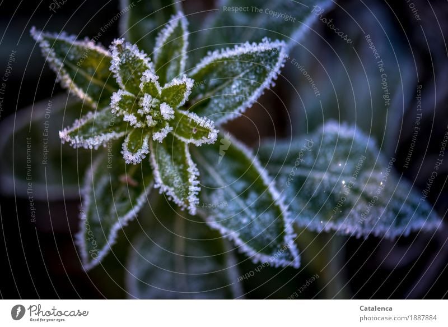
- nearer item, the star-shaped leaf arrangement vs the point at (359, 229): the star-shaped leaf arrangement
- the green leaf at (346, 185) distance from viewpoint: 16.2 centimetres
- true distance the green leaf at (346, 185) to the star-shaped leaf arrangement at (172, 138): 4.9 centimetres
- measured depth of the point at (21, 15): 16.6 centimetres
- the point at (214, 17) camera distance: 16.7 centimetres
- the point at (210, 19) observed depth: 16.7 centimetres
